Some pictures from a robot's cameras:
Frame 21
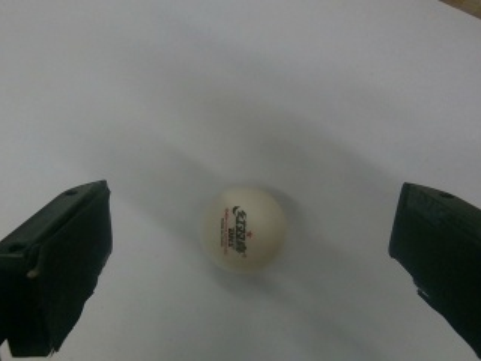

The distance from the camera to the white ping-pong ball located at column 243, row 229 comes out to 5.3 in.
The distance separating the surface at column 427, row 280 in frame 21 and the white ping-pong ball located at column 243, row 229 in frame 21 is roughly 2.7 in.
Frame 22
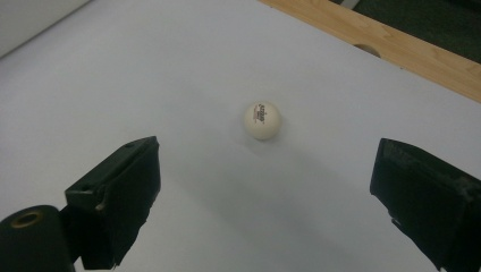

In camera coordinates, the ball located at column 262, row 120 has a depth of 9.5 in.
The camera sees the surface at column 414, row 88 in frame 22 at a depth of 12.3 in.
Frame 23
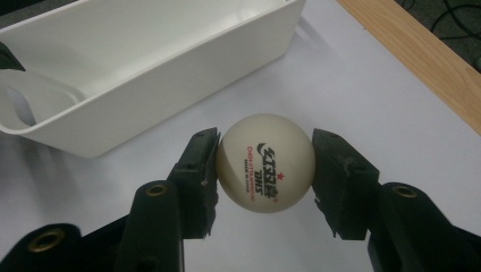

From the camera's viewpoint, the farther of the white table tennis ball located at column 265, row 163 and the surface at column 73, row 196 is the surface at column 73, row 196.
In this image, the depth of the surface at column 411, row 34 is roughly 13.7 in.
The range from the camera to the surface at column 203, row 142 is 3.7 in.
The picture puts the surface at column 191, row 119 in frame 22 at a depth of 11.1 in.
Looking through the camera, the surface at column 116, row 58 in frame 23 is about 10.9 in away.
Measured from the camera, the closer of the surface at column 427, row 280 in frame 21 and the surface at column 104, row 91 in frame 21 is the surface at column 427, row 280 in frame 21.
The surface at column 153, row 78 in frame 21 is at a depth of 7.5 in.
